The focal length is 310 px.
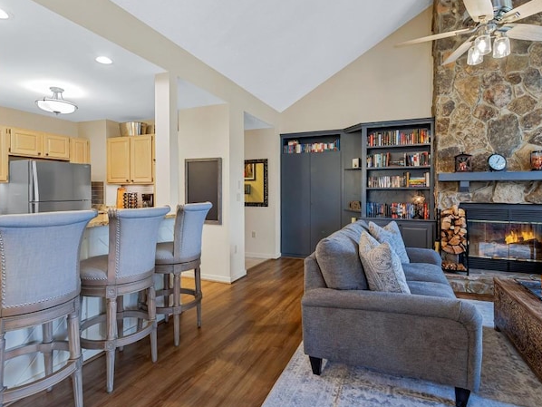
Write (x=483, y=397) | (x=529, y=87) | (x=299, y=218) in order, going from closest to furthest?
(x=483, y=397), (x=529, y=87), (x=299, y=218)

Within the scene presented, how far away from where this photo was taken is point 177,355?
239 centimetres

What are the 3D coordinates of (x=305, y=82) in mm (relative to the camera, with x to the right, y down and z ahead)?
(585, -2028, 5250)

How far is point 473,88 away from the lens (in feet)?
14.4

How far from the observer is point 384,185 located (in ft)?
16.6

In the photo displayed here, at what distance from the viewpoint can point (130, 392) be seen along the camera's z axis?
1.94 m

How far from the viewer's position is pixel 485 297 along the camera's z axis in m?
3.82

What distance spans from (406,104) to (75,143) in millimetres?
5421

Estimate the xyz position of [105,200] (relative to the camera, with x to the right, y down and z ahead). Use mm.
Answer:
(-2856, -49, 5365)

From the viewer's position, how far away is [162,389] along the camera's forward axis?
1.98m

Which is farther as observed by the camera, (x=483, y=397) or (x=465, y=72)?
(x=465, y=72)

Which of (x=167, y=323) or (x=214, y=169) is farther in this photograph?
(x=214, y=169)

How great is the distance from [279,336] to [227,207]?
6.66ft

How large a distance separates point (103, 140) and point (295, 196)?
11.4 feet

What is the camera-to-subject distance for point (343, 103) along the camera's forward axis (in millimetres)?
5385

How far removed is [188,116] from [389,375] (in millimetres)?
3882

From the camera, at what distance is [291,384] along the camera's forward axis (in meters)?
2.00

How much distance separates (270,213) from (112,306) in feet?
13.3

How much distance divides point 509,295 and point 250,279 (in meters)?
2.95

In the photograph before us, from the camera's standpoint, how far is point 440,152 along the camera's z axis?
4532 mm

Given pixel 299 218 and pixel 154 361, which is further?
pixel 299 218

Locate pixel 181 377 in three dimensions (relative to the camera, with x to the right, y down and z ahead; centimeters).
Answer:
(-60, 117, 211)

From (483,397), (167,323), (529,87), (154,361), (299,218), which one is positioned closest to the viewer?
(483,397)
